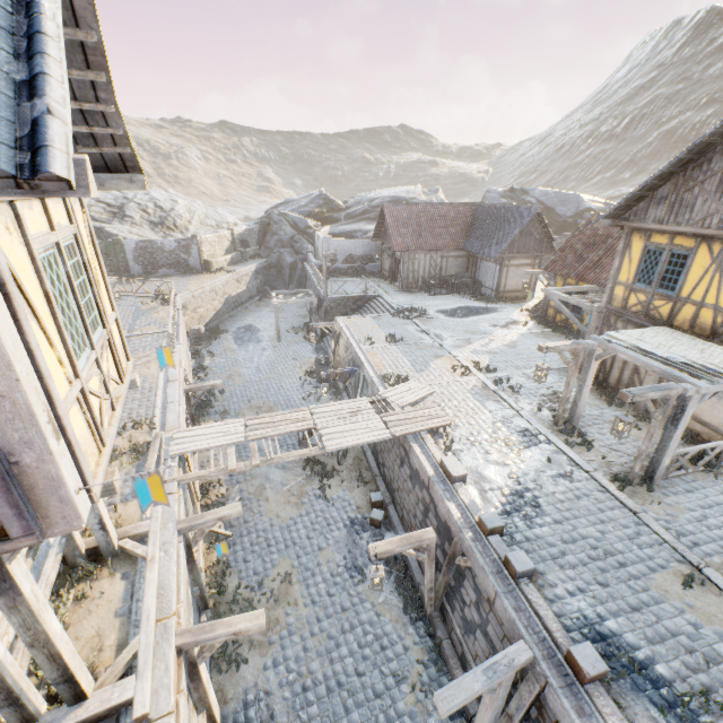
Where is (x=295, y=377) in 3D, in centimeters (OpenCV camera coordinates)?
(-396, 98, 2169)

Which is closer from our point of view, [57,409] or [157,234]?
[57,409]

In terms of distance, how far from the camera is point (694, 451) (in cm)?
956

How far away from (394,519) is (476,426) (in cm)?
409

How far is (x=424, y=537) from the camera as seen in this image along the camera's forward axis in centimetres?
798

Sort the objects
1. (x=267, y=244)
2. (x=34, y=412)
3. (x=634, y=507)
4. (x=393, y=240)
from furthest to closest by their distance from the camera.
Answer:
(x=267, y=244)
(x=393, y=240)
(x=634, y=507)
(x=34, y=412)

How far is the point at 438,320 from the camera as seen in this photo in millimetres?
21375

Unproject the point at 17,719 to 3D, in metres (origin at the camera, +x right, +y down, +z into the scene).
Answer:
(-4.64, 4.82, 4.88)

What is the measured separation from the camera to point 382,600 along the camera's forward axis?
32.8 feet

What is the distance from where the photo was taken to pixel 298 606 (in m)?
9.86

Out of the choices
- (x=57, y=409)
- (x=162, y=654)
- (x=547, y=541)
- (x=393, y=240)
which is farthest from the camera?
(x=393, y=240)

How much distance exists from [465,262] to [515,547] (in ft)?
77.3

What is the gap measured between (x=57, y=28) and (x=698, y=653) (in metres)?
11.2

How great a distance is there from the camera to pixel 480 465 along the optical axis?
10.1 m

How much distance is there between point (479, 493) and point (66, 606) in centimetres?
885

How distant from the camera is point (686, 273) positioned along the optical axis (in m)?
11.0

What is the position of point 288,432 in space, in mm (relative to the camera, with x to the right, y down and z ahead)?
(-2225, 2156, 11039)

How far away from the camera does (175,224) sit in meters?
37.2

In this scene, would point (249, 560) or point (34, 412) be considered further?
point (249, 560)

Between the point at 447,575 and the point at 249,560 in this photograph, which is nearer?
the point at 447,575

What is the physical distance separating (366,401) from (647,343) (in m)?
8.50

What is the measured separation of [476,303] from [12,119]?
24.7 m

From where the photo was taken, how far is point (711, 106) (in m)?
76.6
